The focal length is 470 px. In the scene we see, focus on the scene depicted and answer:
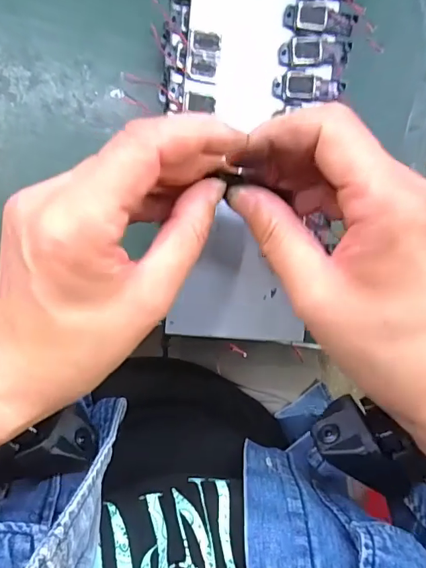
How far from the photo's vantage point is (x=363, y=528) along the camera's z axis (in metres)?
0.204

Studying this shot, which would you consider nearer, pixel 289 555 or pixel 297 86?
pixel 289 555

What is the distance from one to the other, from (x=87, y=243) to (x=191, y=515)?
13.4cm

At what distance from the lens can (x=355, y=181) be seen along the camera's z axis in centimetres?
17.1

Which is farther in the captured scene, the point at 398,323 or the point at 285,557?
the point at 285,557

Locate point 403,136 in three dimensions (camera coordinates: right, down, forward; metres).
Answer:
(0.149, -0.116, 0.376)

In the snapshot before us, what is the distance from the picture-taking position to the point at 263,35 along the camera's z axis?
25.9 centimetres

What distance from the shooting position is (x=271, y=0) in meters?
0.258

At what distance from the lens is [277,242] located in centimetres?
19.9

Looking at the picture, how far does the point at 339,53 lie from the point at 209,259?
0.439 feet

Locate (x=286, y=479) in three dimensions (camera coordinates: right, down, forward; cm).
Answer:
(4.0, 10.7, 25.4)

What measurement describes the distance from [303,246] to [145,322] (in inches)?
2.83

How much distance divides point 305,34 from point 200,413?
288 mm

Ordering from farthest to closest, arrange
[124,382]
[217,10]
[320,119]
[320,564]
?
[124,382]
[217,10]
[320,564]
[320,119]

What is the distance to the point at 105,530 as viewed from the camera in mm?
210

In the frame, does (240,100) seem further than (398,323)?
Yes

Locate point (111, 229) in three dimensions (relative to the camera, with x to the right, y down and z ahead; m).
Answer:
(-0.035, -0.018, 0.160)

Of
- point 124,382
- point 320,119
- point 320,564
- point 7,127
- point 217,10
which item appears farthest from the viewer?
point 124,382

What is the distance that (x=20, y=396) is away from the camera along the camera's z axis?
18.6 cm

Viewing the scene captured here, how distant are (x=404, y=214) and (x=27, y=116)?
24.9 centimetres

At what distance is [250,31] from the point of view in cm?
25.8

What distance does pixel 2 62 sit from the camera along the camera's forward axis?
301mm

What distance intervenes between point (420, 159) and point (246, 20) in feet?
0.605
